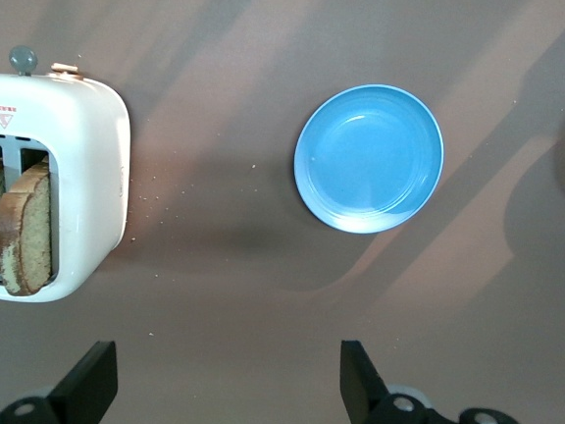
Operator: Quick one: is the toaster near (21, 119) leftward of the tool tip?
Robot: yes
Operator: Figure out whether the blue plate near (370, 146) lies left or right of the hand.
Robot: right
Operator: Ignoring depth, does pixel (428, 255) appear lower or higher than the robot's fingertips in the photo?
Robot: higher
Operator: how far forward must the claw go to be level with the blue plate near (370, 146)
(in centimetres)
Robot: 36.2cm
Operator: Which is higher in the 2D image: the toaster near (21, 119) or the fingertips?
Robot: the toaster near (21, 119)
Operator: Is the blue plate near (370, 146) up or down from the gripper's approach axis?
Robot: up
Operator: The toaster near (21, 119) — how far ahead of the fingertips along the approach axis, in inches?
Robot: 7.0in
